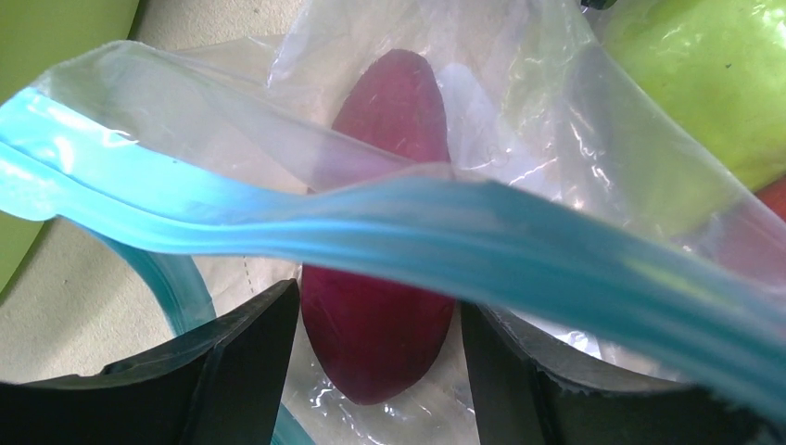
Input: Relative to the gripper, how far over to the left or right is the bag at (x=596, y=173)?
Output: 79 mm to the right, approximately.
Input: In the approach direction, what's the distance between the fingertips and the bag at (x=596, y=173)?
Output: I'd say 29 mm.
